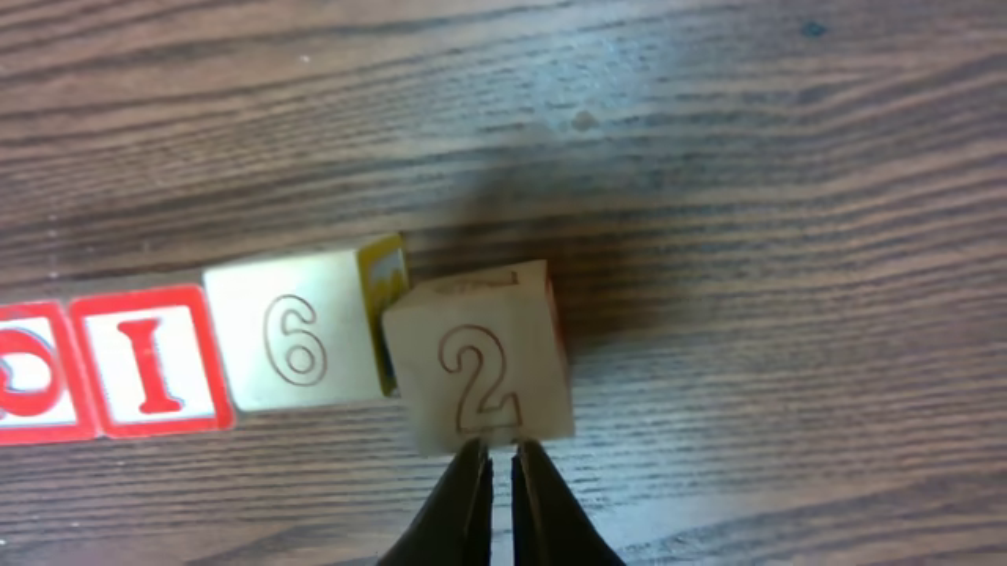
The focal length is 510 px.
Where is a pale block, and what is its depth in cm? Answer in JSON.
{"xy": [474, 338], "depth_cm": 9.0}
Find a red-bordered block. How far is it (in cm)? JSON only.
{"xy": [145, 330], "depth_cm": 9.7}
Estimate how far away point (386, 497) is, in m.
0.133
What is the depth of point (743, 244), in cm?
11.2
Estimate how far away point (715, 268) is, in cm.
11.4
